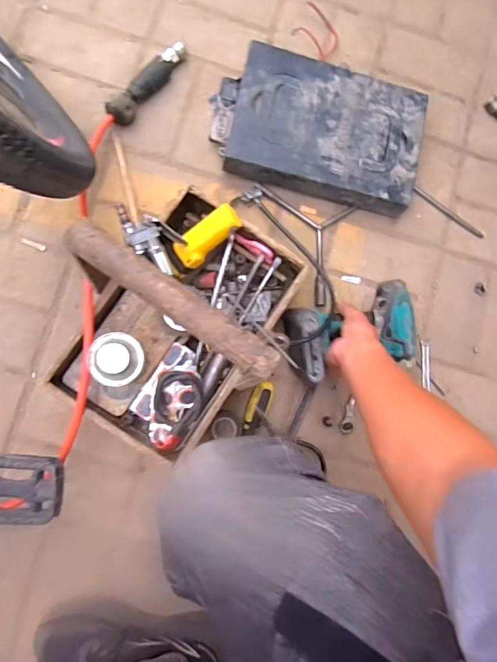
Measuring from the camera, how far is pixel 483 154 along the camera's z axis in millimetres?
762

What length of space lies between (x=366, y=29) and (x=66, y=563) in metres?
1.05

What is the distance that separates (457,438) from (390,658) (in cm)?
17.2

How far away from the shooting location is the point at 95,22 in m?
0.70

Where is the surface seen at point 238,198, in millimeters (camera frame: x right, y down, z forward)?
(-17, -224, 695)

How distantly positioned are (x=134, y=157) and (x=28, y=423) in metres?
0.45

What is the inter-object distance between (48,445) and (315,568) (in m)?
0.47

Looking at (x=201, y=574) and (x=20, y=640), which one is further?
(x=20, y=640)

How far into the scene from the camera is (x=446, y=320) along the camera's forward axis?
28.20 inches

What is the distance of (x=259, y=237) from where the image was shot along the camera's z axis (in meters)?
0.60

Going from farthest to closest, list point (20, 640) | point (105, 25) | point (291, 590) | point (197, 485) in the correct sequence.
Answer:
point (105, 25) → point (20, 640) → point (197, 485) → point (291, 590)

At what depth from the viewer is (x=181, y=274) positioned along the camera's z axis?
615mm

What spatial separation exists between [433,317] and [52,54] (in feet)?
2.58

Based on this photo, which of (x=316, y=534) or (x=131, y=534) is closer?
(x=316, y=534)

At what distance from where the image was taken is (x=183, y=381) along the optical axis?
57.6 centimetres

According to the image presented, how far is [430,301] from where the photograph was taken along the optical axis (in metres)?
0.71

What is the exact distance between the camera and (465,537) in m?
0.24

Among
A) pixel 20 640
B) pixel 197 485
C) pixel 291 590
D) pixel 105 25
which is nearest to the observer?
pixel 291 590

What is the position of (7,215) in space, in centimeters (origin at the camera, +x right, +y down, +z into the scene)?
(-38.2, -18.3, 65.2)

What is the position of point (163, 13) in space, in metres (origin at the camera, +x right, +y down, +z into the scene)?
(-0.146, -0.550, 0.713)

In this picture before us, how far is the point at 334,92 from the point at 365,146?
0.10 meters

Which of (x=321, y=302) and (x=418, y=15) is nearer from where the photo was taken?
(x=321, y=302)

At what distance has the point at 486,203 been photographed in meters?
0.76
